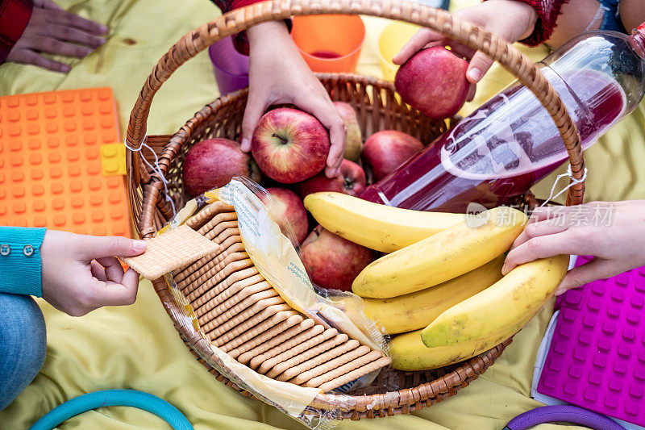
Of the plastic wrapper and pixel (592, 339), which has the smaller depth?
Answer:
That would be the plastic wrapper.
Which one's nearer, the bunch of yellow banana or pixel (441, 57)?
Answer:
The bunch of yellow banana sits closer.
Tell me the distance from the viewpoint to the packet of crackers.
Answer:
The packet of crackers sits about 65.4 centimetres away.
